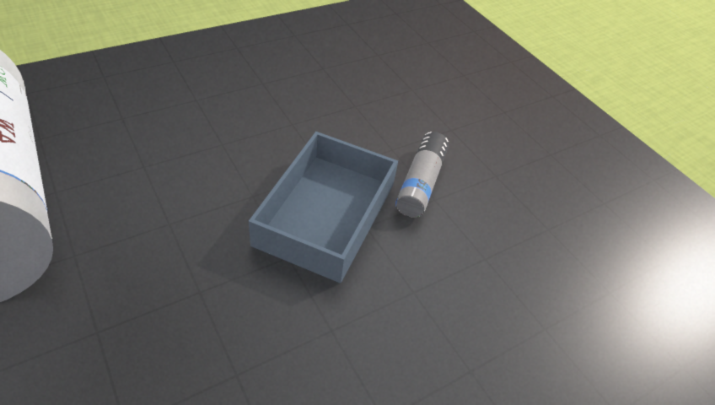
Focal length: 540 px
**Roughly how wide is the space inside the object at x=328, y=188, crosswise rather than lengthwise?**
around 40 millimeters

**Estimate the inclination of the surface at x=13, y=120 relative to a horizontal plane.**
around 63°

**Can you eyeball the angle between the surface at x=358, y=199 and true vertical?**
around 90°

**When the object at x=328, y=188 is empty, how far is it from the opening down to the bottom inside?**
around 16 millimeters

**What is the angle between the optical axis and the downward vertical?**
around 42°

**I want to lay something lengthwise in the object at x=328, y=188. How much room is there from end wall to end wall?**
around 62 millimeters

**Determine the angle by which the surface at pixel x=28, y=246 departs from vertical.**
around 0°

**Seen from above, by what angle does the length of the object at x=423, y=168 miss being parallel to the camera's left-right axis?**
around 70°

